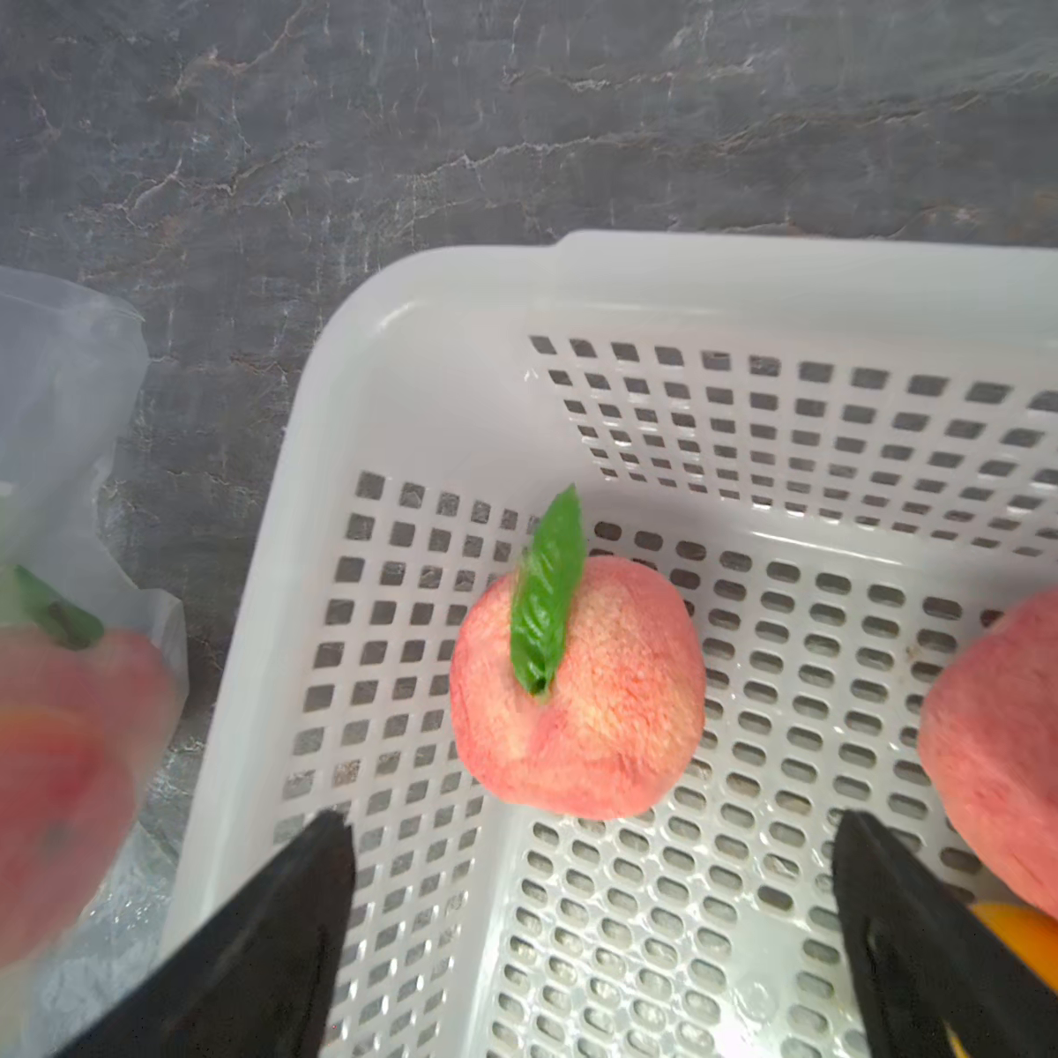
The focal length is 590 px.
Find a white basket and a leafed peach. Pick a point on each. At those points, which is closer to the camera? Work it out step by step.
White basket: at (746, 264), depth ≈ 11.1 cm
Leafed peach: at (591, 704), depth ≈ 14.4 cm
Comparison: 11.1 < 14.4
Closer to the camera: white basket
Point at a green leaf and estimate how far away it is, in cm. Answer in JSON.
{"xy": [547, 596], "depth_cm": 15.1}
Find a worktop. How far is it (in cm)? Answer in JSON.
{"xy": [562, 118], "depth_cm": 25.2}
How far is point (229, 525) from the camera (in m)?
0.28
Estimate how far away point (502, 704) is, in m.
0.15
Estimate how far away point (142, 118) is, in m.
0.34
